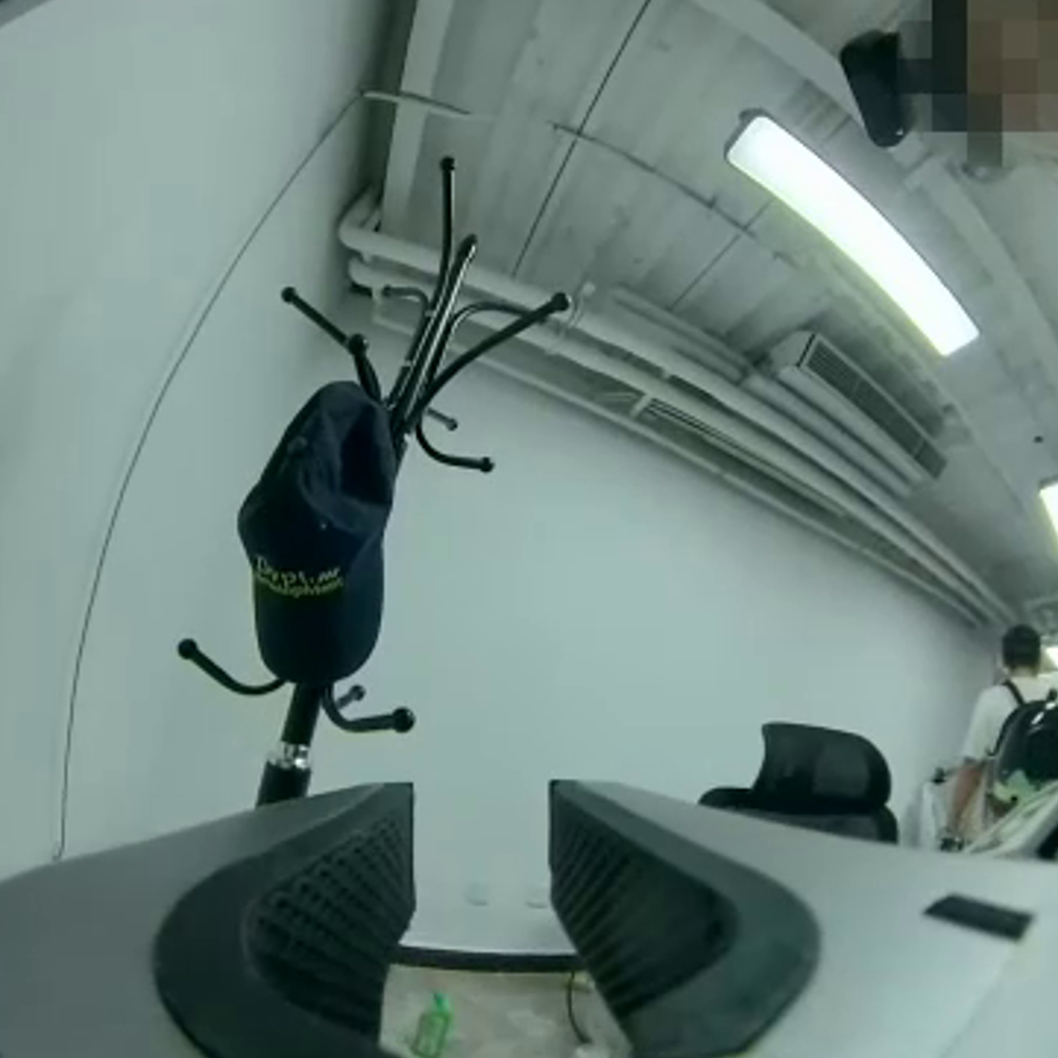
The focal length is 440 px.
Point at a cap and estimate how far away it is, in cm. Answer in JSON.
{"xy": [312, 520], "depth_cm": 34.7}
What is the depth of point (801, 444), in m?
1.89
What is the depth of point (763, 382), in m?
1.76
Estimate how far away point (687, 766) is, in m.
1.89
